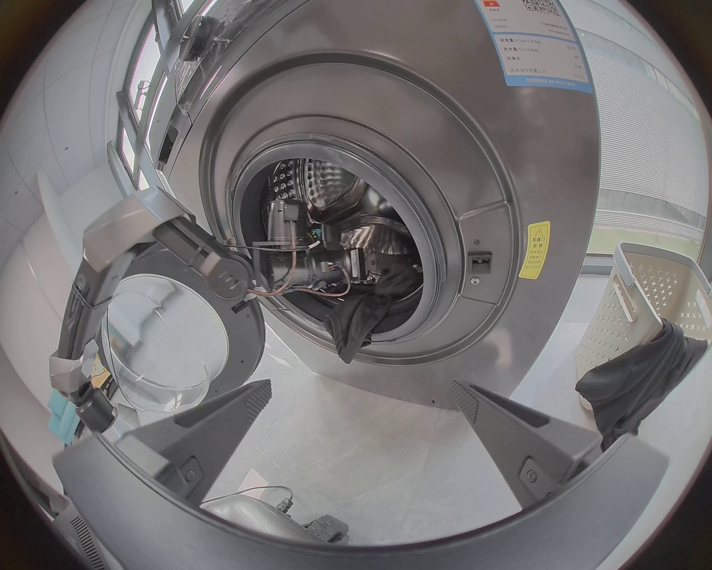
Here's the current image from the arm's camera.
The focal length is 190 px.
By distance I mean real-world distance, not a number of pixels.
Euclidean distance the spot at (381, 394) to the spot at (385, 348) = 28.4 centimetres.
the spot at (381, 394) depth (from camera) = 51.8 centimetres.
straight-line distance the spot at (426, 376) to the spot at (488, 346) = 15.6 centimetres.
